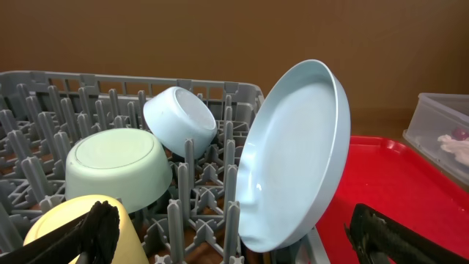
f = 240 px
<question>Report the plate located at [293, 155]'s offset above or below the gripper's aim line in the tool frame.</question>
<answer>Move the gripper 5.7 cm down.</answer>
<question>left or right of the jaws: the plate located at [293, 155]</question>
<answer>That's right.</answer>
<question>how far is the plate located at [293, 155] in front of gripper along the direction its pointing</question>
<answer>14.1 cm along the approach axis.</answer>
